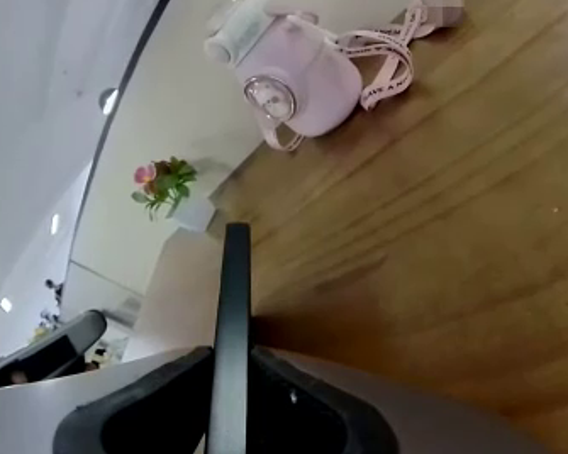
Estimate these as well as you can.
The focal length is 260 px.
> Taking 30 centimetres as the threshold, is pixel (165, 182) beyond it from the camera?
yes
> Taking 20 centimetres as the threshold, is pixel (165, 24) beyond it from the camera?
yes
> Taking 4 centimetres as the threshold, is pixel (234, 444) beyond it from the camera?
yes
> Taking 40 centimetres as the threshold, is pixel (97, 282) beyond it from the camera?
yes
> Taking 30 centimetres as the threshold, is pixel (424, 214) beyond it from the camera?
no
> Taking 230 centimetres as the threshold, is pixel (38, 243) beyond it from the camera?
yes
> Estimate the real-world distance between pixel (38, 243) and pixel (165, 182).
around 493.3 centimetres
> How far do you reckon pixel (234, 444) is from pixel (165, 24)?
around 45.2 centimetres
